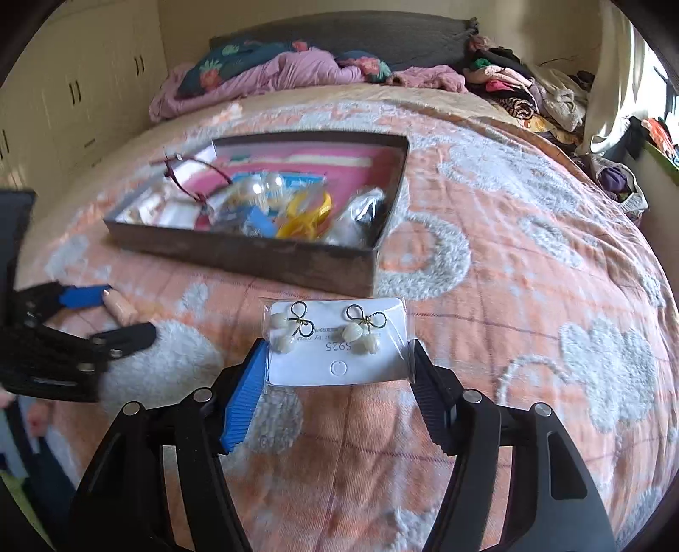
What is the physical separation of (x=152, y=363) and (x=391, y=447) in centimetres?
15.3

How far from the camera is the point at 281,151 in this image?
328mm

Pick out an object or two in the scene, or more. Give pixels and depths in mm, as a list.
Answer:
- earring card (337,341): 112 mm

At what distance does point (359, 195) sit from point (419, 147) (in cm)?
24.2

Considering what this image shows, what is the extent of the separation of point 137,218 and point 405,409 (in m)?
0.272

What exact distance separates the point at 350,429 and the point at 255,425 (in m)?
0.049

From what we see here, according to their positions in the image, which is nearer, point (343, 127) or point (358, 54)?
point (343, 127)

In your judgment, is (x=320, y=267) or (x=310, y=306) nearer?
(x=310, y=306)

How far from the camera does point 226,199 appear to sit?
212 millimetres

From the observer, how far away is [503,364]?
0.382 feet

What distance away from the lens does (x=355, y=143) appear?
299mm

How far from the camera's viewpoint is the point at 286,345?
11.2 centimetres

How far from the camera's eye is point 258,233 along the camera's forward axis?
163 mm

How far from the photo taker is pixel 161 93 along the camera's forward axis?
1053 mm

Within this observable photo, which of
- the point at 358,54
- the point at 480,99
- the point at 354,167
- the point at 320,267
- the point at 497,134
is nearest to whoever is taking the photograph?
the point at 320,267

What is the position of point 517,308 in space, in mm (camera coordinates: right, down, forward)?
(115, 19, 137)

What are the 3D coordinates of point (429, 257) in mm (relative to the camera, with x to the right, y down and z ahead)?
(64, -15, 174)

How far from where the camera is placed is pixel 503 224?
19.7 cm
